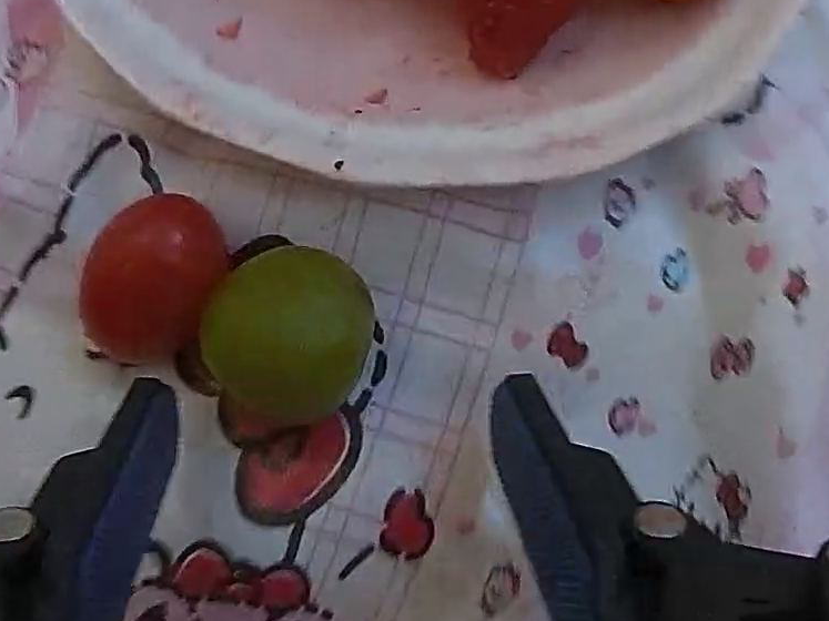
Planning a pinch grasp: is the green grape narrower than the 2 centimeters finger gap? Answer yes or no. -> No
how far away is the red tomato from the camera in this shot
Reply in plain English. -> 12.6 centimeters or so.
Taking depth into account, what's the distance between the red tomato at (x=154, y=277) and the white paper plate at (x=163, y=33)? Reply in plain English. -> Best guess: 5.3 centimeters.
